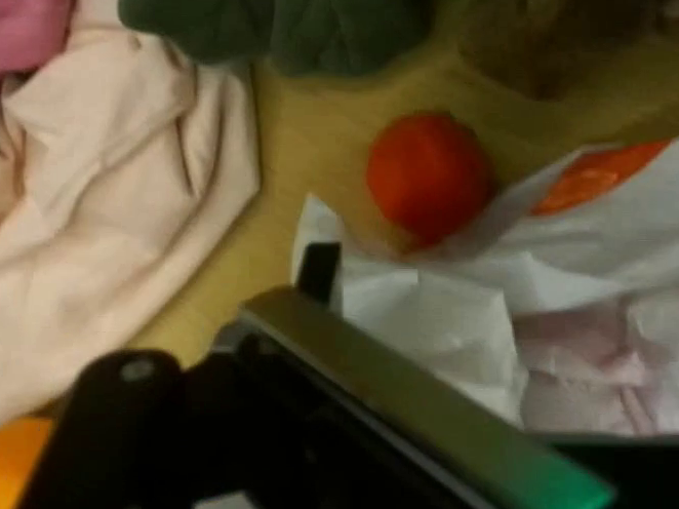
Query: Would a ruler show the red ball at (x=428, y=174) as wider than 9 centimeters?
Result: no
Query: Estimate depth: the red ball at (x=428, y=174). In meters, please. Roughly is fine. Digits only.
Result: 0.27
